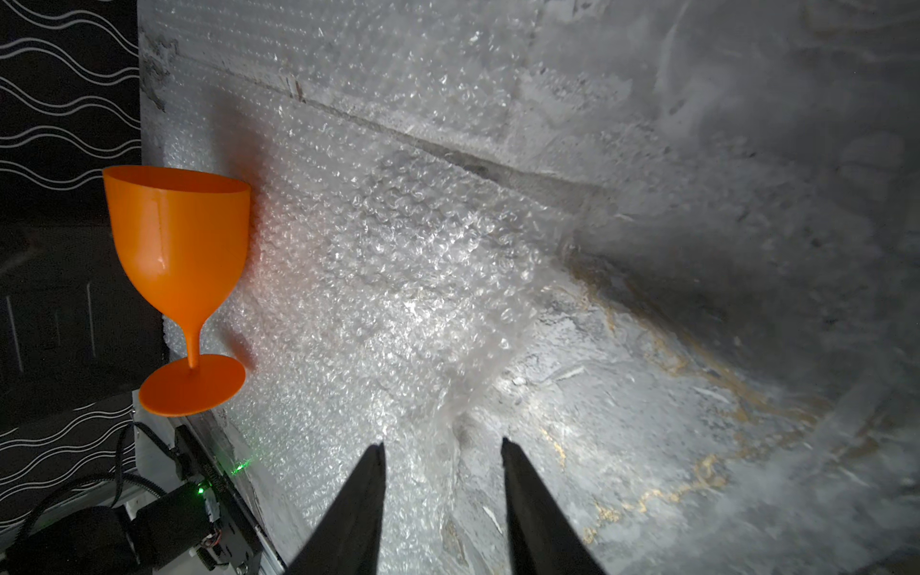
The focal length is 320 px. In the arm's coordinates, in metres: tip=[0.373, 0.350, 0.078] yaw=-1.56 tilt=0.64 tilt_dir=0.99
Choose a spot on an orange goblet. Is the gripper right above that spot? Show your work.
Orange goblet: at (180, 212)
Where the gripper would land: (523, 382)
Gap right in the image ≈ -0.217 m
Gap up in the image ≈ 0.076 m
Image right, in the arm's axes = (cos(yaw), sin(yaw)) = (cos(-1.56), sin(-1.56)) = (0.011, -1.000)
Image up, in the arm's axes = (-sin(yaw), cos(yaw)) = (1.000, 0.011)
Move = gap right · image right + gap up · image up = -0.217 · (0.011, -1.000) + 0.076 · (1.000, 0.011) = (0.074, 0.218) m
New position = tip + move = (0.373, 0.350) + (0.074, 0.218) = (0.447, 0.568) m
Distance to move = √(0.074² + 0.218²) = 0.230 m
Lined up (within 0.02 m)? 0.230 ≥ 0.02, so no
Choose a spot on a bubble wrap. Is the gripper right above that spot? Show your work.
Bubble wrap: at (381, 304)
Where the gripper would land: (523, 382)
Gap right in the image ≈ -0.087 m
Gap up in the image ≈ 0.026 m
Image right, in the arm's axes = (cos(yaw), sin(yaw)) = (cos(-1.56), sin(-1.56)) = (0.011, -1.000)
Image up, in the arm's axes = (-sin(yaw), cos(yaw)) = (1.000, 0.011)
Move = gap right · image right + gap up · image up = -0.087 · (0.011, -1.000) + 0.026 · (1.000, 0.011) = (0.025, 0.087) m
New position = tip + move = (0.373, 0.350) + (0.025, 0.087) = (0.398, 0.437) m
Distance to move = √(0.025² + 0.087²) = 0.091 m
Lined up (within 0.02 m)? 0.091 ≥ 0.02, so no
